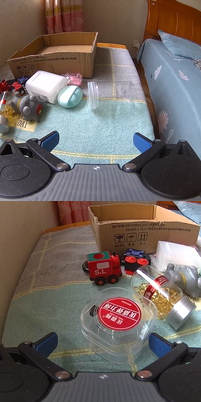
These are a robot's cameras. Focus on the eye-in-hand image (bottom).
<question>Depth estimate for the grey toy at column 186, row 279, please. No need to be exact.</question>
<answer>7 inches</answer>
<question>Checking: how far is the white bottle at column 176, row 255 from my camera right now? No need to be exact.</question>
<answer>8 inches</answer>
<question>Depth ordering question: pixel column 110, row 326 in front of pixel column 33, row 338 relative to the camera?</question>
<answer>Yes</answer>
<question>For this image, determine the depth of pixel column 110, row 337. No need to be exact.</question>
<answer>5 inches</answer>
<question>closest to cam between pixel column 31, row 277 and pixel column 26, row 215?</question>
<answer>Pixel column 31, row 277</answer>
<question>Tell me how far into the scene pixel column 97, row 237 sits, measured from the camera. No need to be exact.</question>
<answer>10 inches</answer>
